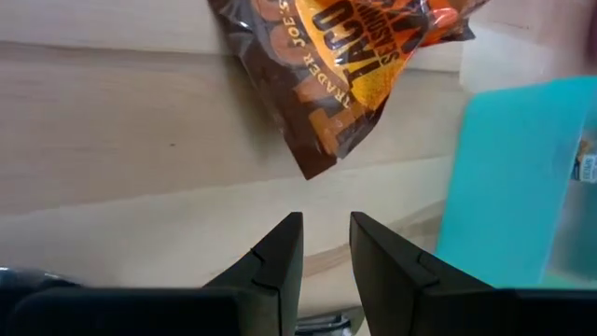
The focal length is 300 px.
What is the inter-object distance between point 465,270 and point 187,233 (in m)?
0.184

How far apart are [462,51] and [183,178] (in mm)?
191

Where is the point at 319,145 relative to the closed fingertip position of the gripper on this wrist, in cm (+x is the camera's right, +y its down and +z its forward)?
(-0.3, -2.9, 1.0)

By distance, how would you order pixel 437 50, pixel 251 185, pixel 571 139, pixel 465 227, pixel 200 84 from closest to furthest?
pixel 200 84
pixel 251 185
pixel 571 139
pixel 437 50
pixel 465 227

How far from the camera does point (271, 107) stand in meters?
0.113

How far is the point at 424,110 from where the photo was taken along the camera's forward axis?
189 millimetres

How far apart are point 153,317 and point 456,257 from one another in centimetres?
22.0

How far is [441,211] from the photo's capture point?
0.221 metres

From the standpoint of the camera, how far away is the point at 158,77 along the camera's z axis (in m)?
0.104

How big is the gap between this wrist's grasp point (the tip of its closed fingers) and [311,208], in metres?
0.044

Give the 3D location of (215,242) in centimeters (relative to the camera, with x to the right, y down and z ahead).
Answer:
(-3.6, 3.0, 12.8)

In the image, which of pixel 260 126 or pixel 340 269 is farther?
pixel 340 269

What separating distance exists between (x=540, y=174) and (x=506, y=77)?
0.342 feet

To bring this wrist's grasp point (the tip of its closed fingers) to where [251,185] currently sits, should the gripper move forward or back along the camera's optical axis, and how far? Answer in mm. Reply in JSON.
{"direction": "forward", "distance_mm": 23}

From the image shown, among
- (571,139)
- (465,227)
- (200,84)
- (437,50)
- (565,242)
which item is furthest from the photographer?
(565,242)

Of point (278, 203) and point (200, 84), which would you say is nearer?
point (200, 84)

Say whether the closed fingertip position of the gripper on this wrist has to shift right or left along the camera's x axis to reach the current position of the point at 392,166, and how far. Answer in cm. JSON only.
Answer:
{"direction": "right", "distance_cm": 4.5}

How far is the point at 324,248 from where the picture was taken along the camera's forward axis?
0.164 metres

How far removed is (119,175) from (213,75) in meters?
0.049

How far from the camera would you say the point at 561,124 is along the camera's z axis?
6.37 inches

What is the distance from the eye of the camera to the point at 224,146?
12.2 cm

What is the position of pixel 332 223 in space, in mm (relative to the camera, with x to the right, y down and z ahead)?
(17, 28, 163)

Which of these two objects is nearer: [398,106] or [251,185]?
[251,185]

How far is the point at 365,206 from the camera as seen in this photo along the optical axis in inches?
6.89

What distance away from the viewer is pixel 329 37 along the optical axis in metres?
0.124

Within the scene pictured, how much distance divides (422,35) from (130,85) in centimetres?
11.4

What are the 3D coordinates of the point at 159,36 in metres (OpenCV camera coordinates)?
(-0.048, -0.045, 0.102)
